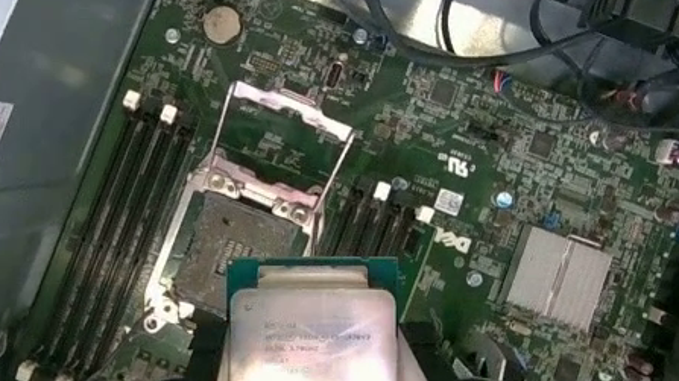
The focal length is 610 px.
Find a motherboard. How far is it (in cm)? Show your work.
Pixel: (529, 226)
Opposite edges: (88, 166), (651, 379)
Apparent size = √((651 − 88)² + (379 − 166)²) = 602 px
Real size ≈ 31.3 cm
Distance from the camera = focal length × real size / apparent size = 610 × 31.3 / 602 = 31.7 cm
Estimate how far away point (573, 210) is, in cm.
31.6
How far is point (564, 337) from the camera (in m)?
0.311
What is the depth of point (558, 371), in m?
0.310
